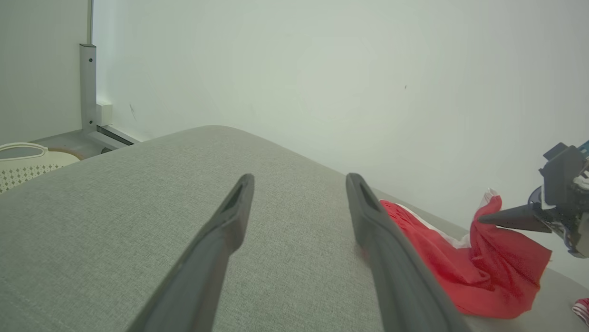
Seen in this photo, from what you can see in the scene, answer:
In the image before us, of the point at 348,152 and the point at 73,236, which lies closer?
the point at 73,236

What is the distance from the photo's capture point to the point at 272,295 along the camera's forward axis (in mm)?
228

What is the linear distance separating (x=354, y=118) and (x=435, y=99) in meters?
0.22

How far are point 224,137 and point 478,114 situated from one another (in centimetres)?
65.8

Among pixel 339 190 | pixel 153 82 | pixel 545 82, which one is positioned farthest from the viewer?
pixel 153 82

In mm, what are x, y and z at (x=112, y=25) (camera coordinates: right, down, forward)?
(-636, -492, 793)

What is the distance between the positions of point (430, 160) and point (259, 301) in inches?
25.18

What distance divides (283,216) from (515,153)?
0.68 meters

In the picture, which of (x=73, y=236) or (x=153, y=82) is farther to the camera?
(x=153, y=82)

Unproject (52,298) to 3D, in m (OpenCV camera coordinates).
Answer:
(-0.206, 0.113, 0.180)

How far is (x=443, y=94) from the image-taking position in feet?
2.00

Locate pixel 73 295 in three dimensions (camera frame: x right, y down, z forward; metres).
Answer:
(-0.191, 0.111, 0.185)

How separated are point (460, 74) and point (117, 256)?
30.68 inches

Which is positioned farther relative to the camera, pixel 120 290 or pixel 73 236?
pixel 73 236

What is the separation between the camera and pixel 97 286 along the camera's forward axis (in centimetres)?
19.5

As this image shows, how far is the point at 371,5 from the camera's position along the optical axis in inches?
23.40

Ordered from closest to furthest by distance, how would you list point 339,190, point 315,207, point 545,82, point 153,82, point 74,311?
point 74,311 < point 315,207 < point 339,190 < point 545,82 < point 153,82

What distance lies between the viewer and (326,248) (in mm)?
297

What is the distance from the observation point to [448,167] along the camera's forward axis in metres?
0.66

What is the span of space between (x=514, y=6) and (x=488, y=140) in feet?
1.05

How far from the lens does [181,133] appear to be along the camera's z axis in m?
0.50

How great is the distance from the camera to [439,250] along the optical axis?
32.6 cm

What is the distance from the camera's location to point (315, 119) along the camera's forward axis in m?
0.71
